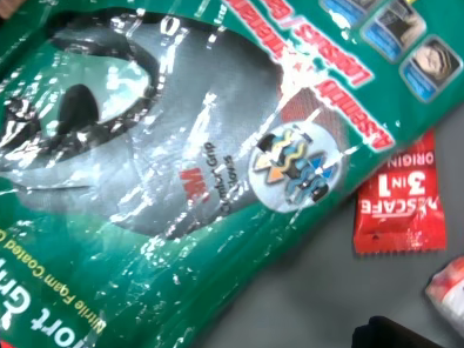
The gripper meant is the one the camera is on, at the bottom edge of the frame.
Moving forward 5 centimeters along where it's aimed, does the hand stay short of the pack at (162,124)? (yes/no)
yes
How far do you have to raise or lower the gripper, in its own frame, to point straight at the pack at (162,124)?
3.8 centimeters up
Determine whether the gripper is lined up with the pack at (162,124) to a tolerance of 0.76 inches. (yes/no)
no
